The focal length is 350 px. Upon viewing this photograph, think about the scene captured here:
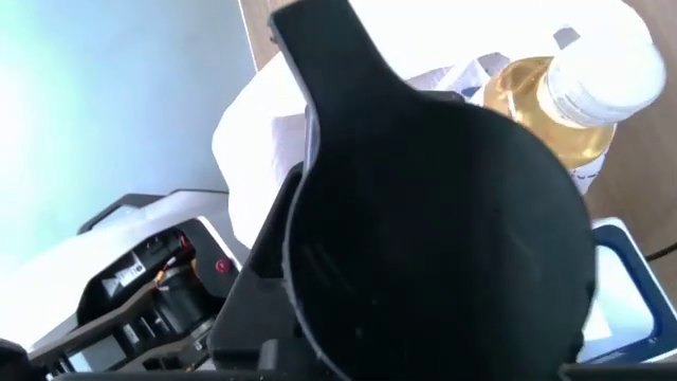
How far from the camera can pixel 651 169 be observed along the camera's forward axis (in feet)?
0.99

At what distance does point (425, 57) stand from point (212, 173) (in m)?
0.88

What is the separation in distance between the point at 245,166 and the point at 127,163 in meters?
0.94

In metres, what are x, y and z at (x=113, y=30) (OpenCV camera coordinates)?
(-0.745, -0.532, 1.146)

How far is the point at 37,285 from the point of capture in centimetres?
73.8

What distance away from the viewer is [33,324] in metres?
0.71

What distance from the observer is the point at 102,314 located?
2.454ft

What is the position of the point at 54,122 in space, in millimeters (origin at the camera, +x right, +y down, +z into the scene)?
(-866, -204, 1050)

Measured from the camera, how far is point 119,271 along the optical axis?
2.516ft

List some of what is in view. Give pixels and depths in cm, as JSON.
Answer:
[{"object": "shopping bag", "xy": [254, 126], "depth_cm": 28.5}]

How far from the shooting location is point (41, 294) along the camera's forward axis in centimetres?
73.2

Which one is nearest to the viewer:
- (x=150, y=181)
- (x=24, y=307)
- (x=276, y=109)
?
(x=276, y=109)

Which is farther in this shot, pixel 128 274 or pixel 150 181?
pixel 150 181

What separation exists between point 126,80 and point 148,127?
0.18m

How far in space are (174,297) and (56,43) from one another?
0.98 m

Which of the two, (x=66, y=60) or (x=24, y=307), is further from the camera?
(x=66, y=60)

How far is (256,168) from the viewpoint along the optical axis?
0.939 feet

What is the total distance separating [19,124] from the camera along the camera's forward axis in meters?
1.04
